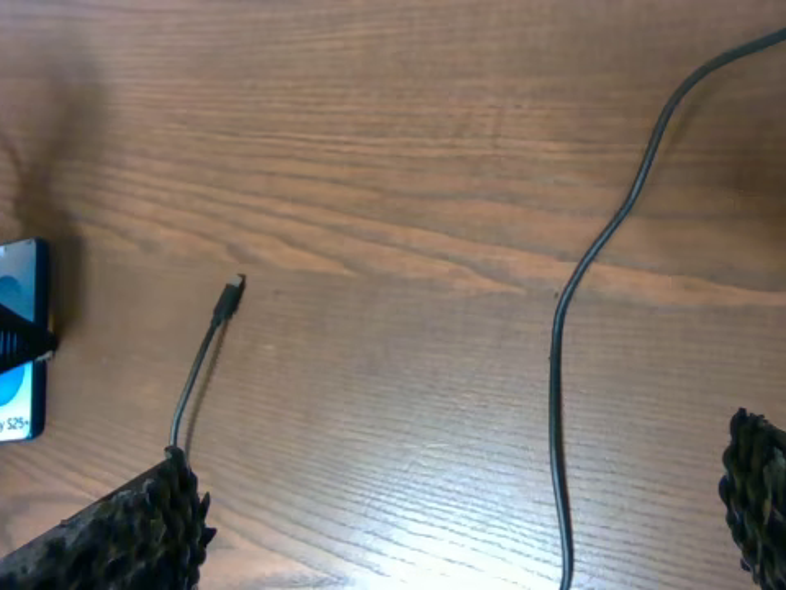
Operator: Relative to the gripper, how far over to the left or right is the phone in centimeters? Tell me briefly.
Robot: The left/right gap between the gripper fingers and the phone measures 33.1 cm left.
